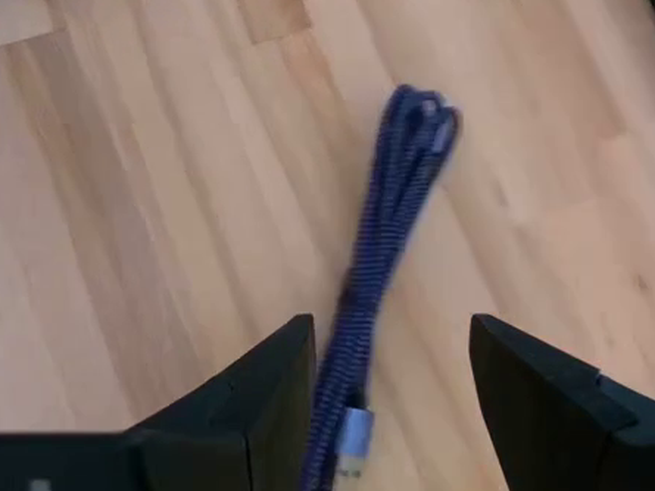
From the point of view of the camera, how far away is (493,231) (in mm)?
198

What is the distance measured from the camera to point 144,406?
0.580 ft

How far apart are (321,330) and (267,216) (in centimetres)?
4.9

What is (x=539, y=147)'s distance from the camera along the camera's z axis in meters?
0.20

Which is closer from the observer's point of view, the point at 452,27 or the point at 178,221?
the point at 178,221

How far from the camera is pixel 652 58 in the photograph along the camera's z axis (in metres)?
0.22

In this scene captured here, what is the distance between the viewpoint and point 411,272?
192 millimetres

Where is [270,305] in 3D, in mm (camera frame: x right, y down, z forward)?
(-22, 23, 186)

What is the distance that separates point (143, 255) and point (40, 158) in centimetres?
5.3

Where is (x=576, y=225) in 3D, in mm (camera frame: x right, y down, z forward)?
(109, -9, 202)

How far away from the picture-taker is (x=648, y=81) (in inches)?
8.45

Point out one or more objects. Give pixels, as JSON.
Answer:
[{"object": "blue cable", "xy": [381, 262]}]

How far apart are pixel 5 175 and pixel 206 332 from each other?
0.312ft

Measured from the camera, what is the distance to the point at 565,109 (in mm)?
208

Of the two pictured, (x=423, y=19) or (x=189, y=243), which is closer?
(x=189, y=243)

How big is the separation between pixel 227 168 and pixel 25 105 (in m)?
0.08

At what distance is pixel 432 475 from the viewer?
0.601 ft
